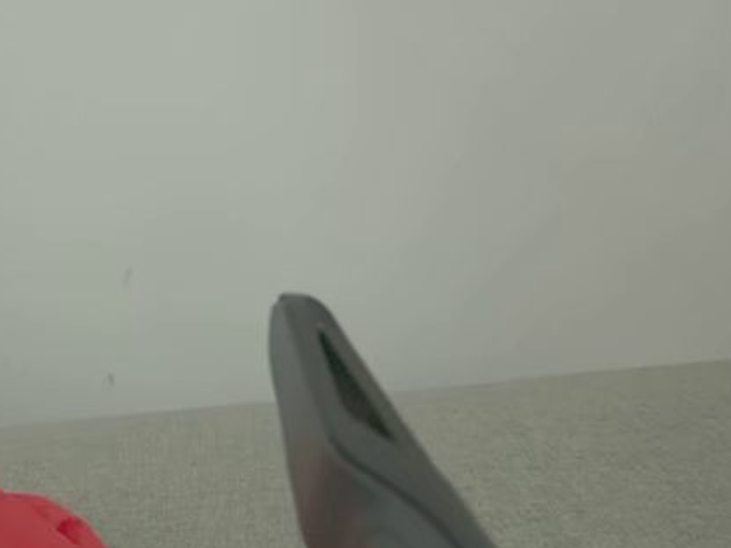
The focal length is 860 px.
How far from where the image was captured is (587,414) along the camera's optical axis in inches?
16.92

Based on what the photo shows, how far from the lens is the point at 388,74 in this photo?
0.569m

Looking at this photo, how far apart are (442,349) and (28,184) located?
309 mm

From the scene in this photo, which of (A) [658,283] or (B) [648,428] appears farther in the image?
(A) [658,283]

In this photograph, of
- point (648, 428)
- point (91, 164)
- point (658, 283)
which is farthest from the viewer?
point (658, 283)

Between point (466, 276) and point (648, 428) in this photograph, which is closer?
point (648, 428)

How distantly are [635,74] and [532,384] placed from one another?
249mm

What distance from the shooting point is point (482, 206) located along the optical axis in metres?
0.615

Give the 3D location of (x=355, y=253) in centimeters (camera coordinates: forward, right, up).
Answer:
(60.5, -0.9, 1.3)

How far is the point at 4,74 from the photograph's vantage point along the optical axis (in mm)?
519

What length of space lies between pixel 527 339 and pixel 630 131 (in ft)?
0.507

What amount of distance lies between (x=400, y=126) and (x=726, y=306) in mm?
262

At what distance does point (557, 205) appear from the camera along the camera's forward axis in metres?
0.627

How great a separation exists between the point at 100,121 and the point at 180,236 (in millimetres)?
96

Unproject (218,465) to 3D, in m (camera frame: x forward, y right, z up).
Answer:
(0.388, -0.065, -0.085)

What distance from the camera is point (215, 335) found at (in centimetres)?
60.4

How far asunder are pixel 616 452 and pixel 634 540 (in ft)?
0.186

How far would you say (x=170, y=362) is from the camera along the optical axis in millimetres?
605

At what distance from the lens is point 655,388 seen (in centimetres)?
45.3

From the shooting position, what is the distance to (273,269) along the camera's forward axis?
59.6 cm

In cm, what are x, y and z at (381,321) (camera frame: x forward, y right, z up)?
(62.6, 0.7, -3.3)

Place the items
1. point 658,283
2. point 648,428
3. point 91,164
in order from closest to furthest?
1. point 648,428
2. point 91,164
3. point 658,283

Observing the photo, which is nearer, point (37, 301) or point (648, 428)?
point (648, 428)
